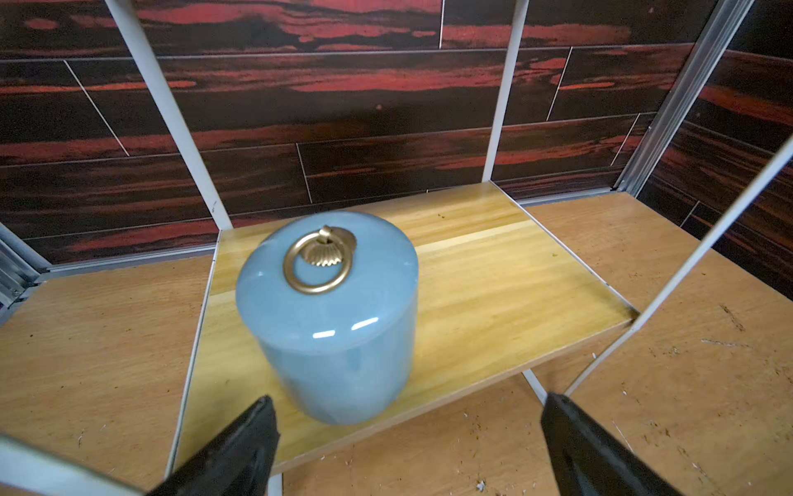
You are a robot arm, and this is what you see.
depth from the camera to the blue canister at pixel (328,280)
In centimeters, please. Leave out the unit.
9.6
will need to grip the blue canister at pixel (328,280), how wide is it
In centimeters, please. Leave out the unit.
6.5
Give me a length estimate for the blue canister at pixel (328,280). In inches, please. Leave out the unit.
3.6
